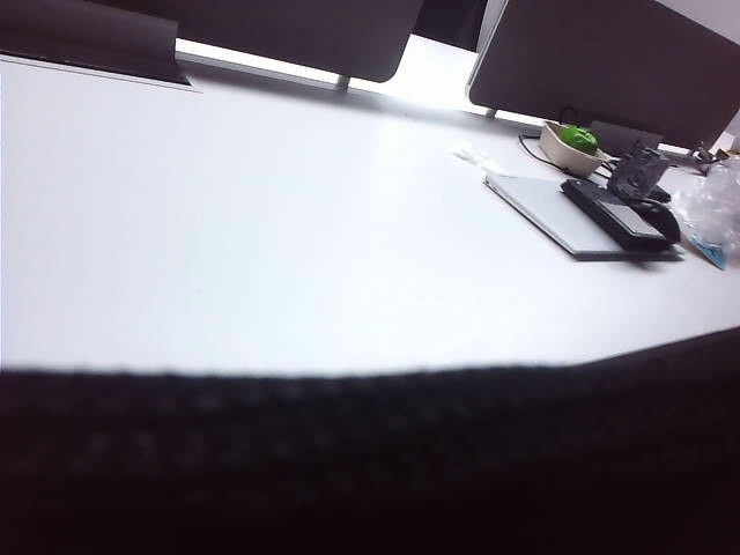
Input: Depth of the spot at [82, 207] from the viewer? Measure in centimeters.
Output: 43.0
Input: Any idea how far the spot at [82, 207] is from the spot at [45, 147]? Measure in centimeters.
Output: 10.6
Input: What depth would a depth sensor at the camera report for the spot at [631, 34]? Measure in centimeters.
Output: 129.5
